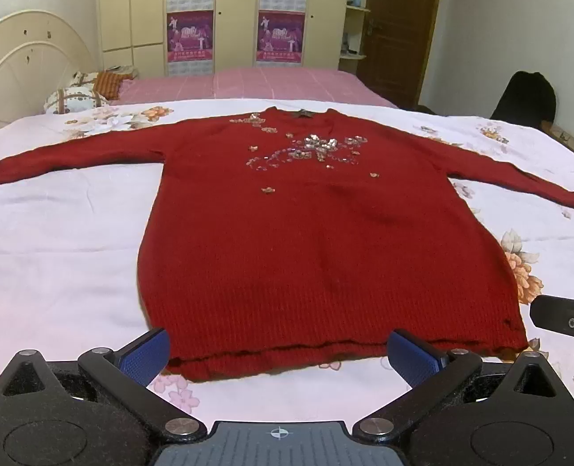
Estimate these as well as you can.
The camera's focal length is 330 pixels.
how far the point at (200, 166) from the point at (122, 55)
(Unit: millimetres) 2636
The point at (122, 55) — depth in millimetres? 2262
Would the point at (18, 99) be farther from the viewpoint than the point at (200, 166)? Yes
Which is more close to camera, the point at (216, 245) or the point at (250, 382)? point at (250, 382)
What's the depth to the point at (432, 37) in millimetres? 2963
